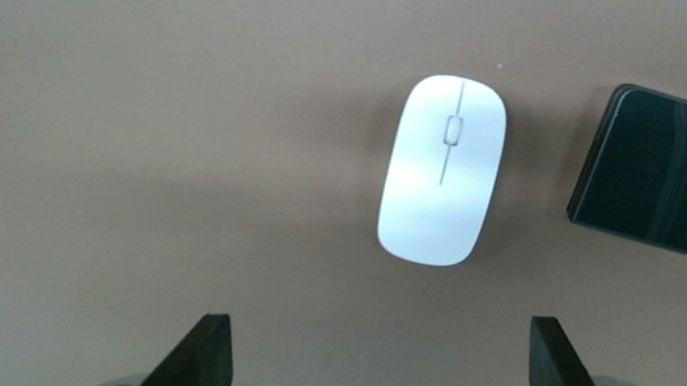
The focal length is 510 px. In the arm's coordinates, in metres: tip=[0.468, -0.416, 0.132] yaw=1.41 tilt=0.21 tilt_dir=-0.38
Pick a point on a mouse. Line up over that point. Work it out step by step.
Mouse: pixel (445, 157)
Spot straight below the gripper: (404, 183)
Error right in the picture ≈ 0.023 m
Error up in the picture ≈ 0.015 m
Picture right, in the arm's axes = (cos(yaw), sin(yaw)) = (cos(1.41), sin(1.41)) = (0.160, 0.987)
Picture up, in the arm's axes = (-sin(yaw), cos(yaw)) = (-0.987, 0.160)
Move = error right · picture right + error up · picture up = 0.023 · (0.160, 0.987) + 0.015 · (-0.987, 0.160) = (-0.011, 0.025) m
Goal = tip + move = (0.468, -0.416) + (-0.011, 0.025) = (0.457, -0.391) m
Distance to move = √((-0.011)² + 0.025²) = 0.027 m
Lined up to begin with (within 0.02 m)? 0.027 ≥ 0.02, so no
